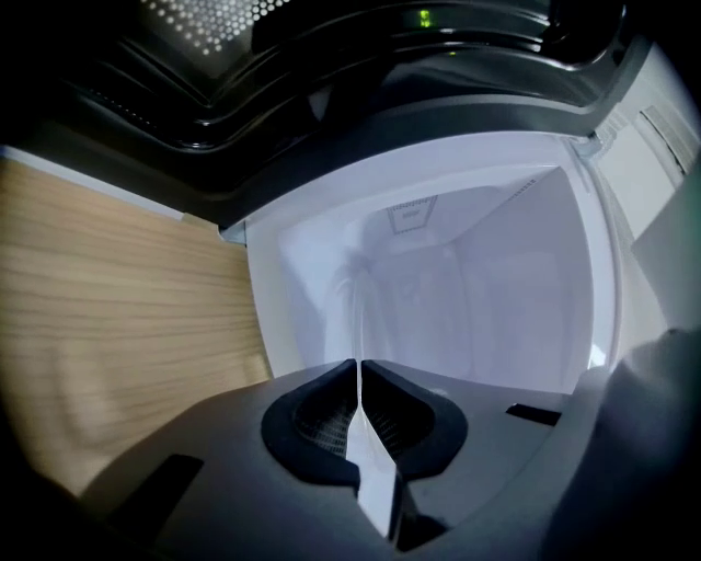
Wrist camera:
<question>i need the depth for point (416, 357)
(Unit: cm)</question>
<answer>It's about 32.2 cm away.</answer>
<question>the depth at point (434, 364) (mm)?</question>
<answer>Looks like 315 mm.</answer>
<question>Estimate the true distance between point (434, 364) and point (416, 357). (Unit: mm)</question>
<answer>approx 44 mm</answer>
